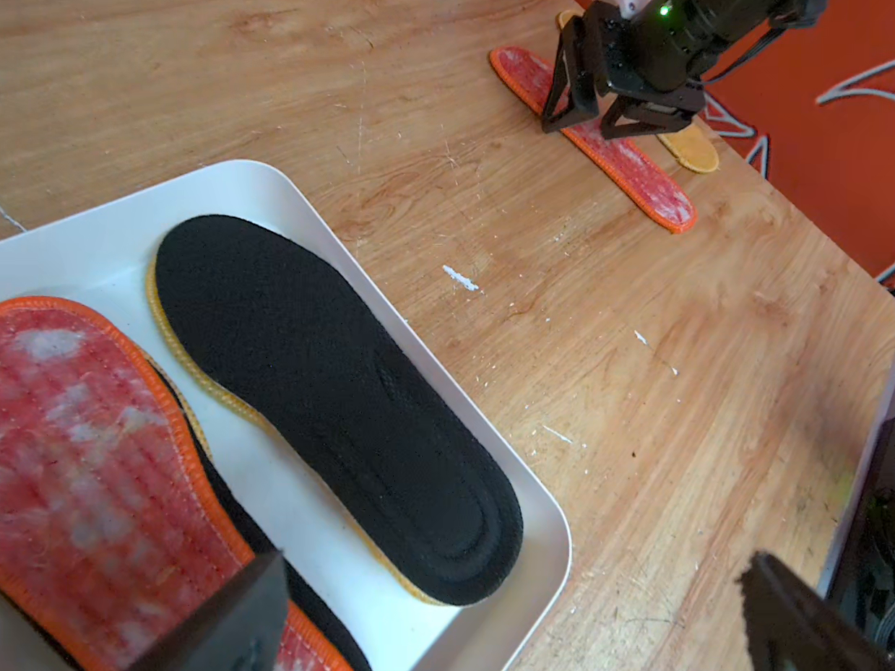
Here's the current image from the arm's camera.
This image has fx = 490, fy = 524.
Should the end effector go left or right so it's aligned with the storage box at pixel [69, 235]?
Options: left | right
Answer: left
Is the black insole at pixel [333, 399] less than 40 cm from where the fingers end?
Options: No | Yes
Answer: Yes
How far does the hand need to go straight ahead to be even with the red-white insole at pixel [84, 468]?
Options: 15 cm | 8 cm | 27 cm | 49 cm
Answer: 8 cm
How should the TCP move vertically in its camera image, up or down, to point straight at the storage box at pixel [69, 235]?
Options: up | down
Answer: up
